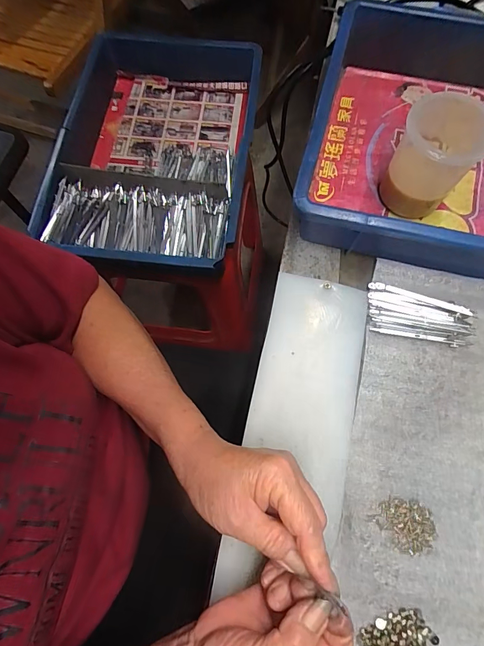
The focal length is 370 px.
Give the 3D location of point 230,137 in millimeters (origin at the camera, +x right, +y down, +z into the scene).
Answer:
(-19, -318, 634)

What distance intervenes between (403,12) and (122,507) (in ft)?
1.890

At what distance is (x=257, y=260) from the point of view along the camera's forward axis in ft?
3.404

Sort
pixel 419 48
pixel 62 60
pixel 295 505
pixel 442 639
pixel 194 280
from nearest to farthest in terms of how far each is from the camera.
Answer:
pixel 295 505 < pixel 442 639 < pixel 419 48 < pixel 194 280 < pixel 62 60

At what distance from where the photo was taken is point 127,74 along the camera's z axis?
0.646 meters

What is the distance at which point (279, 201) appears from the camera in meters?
1.213

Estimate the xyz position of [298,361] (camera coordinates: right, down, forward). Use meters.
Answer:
(0.054, 0.036, 0.350)

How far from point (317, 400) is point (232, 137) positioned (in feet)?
1.628

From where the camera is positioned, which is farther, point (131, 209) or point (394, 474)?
point (131, 209)

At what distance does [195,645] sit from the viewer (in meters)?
0.239

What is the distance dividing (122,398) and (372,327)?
24.1cm

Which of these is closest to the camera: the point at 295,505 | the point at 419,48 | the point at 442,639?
the point at 295,505

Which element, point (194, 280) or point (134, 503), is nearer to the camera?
point (134, 503)

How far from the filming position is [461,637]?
0.941 ft

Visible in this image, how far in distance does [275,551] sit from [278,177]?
3.582 feet

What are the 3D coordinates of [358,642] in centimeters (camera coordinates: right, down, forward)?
(9.0, 24.7, 28.5)

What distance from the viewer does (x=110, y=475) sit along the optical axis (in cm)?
31.5

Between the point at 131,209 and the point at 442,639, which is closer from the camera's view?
the point at 442,639

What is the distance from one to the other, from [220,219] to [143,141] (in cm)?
24.5

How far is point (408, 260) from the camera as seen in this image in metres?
0.372

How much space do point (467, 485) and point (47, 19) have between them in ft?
3.968

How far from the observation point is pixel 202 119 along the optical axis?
0.644 meters

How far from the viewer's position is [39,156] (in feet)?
3.592
